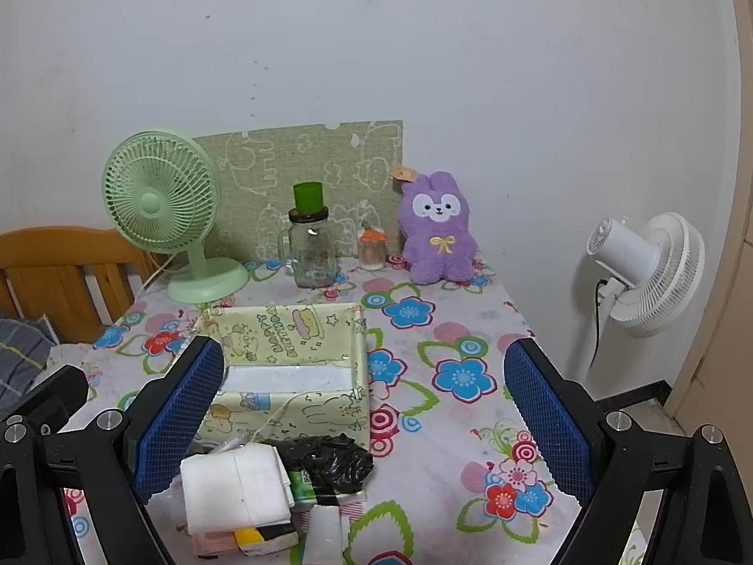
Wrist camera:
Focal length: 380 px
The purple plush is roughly 11.9 cm across.
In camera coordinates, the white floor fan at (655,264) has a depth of 60.4 cm.
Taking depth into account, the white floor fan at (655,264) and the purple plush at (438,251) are 47.9 cm apart.
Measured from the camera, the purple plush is 65.1 cm away.
